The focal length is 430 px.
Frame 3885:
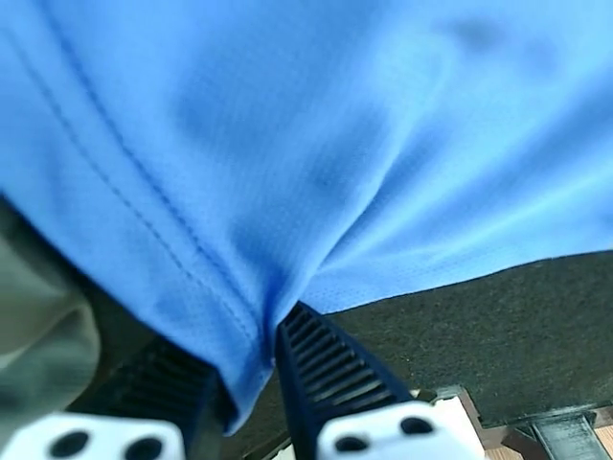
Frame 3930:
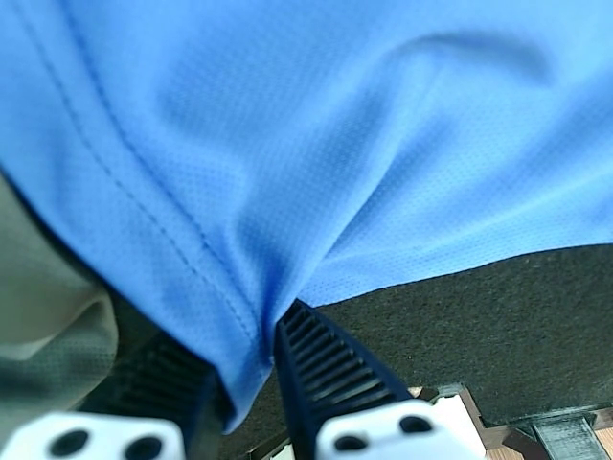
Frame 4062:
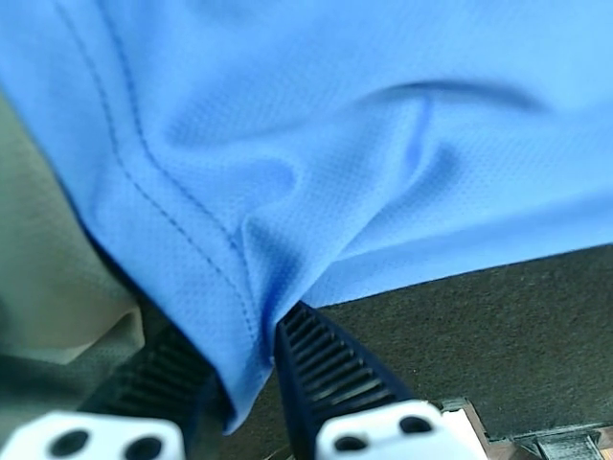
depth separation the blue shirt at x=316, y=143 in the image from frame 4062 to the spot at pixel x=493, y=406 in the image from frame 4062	102 millimetres.
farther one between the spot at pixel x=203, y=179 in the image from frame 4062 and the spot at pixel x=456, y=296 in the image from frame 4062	The spot at pixel x=456, y=296 in the image from frame 4062.
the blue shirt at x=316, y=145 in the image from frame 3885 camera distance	97 millimetres.
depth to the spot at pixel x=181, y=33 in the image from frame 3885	79 millimetres.
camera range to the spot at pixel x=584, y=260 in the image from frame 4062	148 millimetres.
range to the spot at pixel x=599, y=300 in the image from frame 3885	164 millimetres.
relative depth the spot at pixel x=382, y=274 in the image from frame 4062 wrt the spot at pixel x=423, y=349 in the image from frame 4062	-43 millimetres.
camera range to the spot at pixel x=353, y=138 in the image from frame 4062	101 millimetres.
